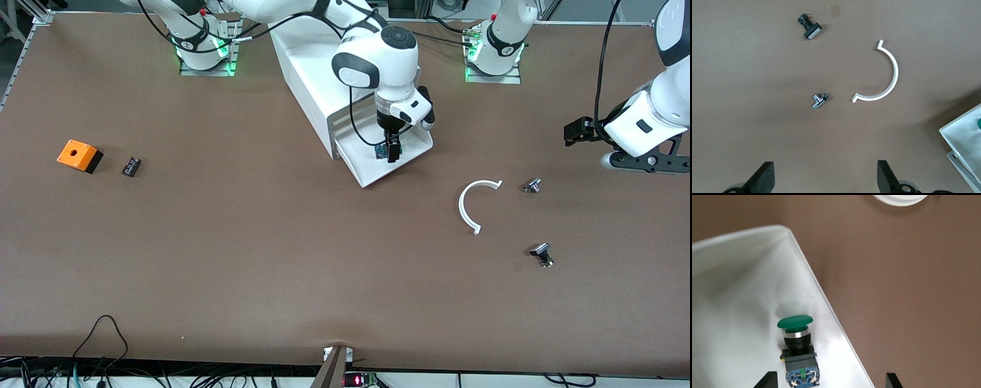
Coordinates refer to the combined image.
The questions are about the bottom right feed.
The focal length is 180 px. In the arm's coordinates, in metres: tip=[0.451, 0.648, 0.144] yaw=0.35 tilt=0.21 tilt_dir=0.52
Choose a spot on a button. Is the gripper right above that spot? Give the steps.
Button: at (797, 347)
Where the gripper would land: (822, 345)
Gap right in the picture ~ -0.033 m
Gap up in the picture ~ 0.009 m
Picture right, in the arm's axes = (cos(yaw), sin(yaw)) = (cos(0.35), sin(0.35)) = (0.939, 0.343)
Picture up, in the arm's axes = (-sin(yaw), cos(yaw)) = (-0.343, 0.939)
Move = gap right * picture right + gap up * picture up = -0.033 * (0.939, 0.343) + 0.009 * (-0.343, 0.939) = (-0.034, -0.003) m
Target = tip + move = (0.451, 0.648) + (-0.034, -0.003) = (0.417, 0.645) m
Length of the move = sqrt((-0.034)**2 + (-0.003)**2) = 0.034 m
Lined up (within 0.02 m)? 0.034 >= 0.02, so no
